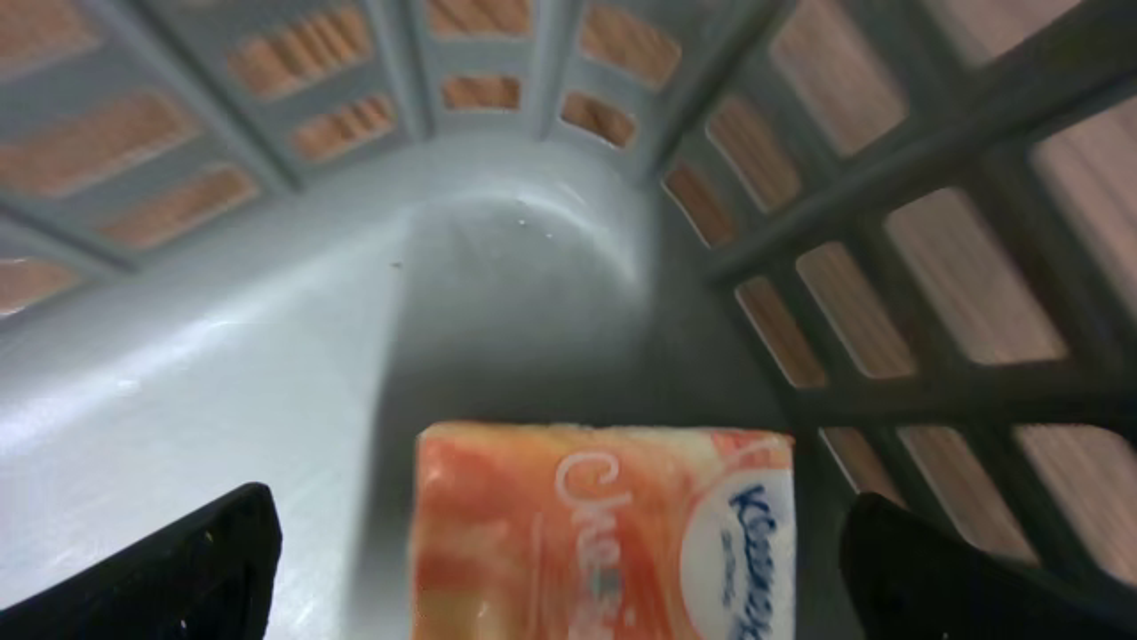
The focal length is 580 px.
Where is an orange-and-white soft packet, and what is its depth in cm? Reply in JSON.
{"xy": [597, 534], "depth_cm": 9.9}
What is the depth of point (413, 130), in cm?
12.3
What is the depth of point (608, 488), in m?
0.100
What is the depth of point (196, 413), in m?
0.120
